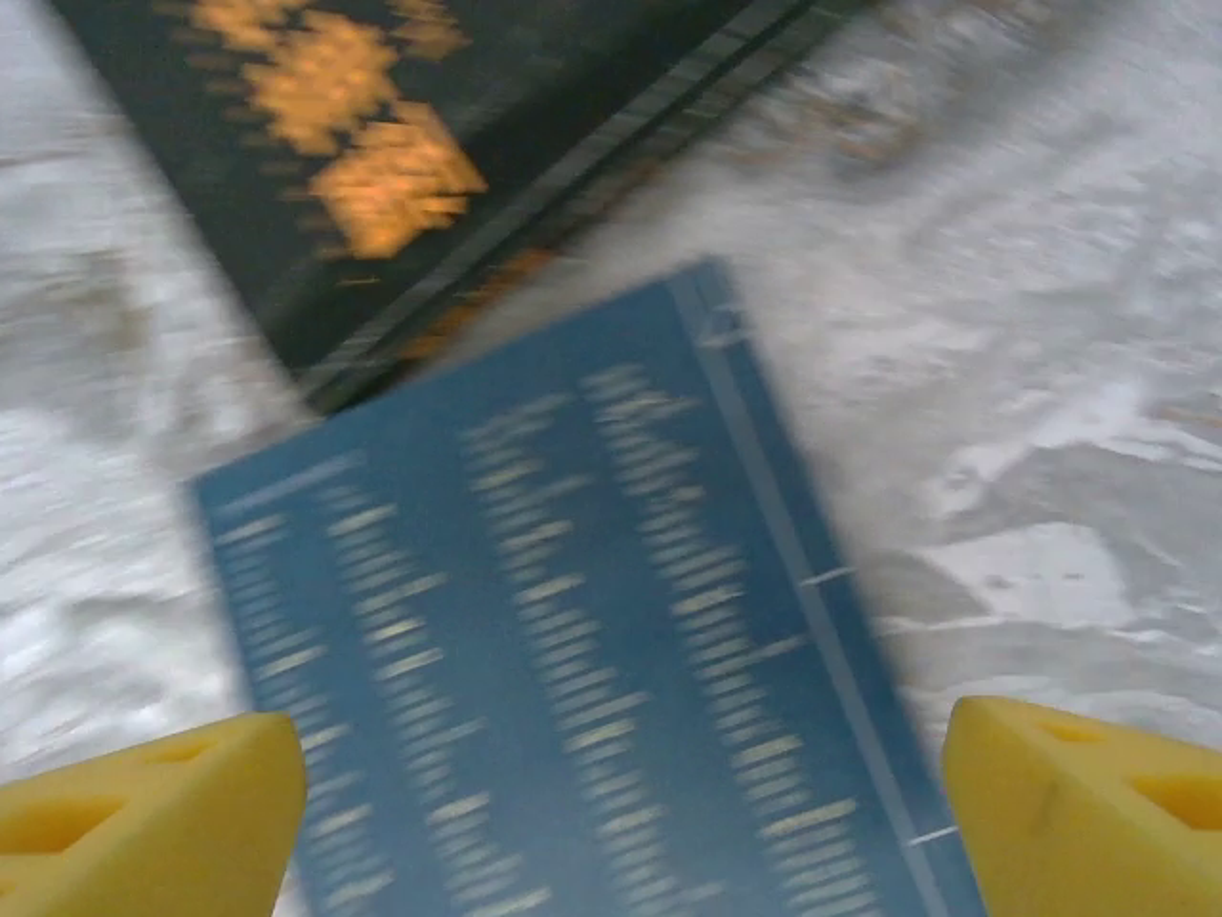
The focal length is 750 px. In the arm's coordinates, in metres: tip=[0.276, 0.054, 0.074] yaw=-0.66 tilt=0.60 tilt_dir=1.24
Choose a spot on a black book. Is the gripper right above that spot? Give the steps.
Black book: at (382, 172)
Going straight down, the gripper lands at: (682, 670)
Error right in the picture ≈ -0.060 m
Error up in the picture ≈ 0.104 m
Picture right, in the arm's axes = (cos(yaw), sin(yaw)) = (cos(-0.66), sin(-0.66)) = (0.790, -0.613)
Picture up, in the arm's axes = (-sin(yaw), cos(yaw)) = (0.613, 0.790)
Move = error right × picture right + error up × picture up = -0.060 × (0.790, -0.613) + 0.104 × (0.613, 0.790) = (0.016, 0.119) m
New position = tip + move = (0.276, 0.054) + (0.016, 0.119) = (0.292, 0.173) m
Length of the move = √(0.016² + 0.119²) = 0.120 m
Lined up (within 0.02 m)? 0.120 ≥ 0.02, so no
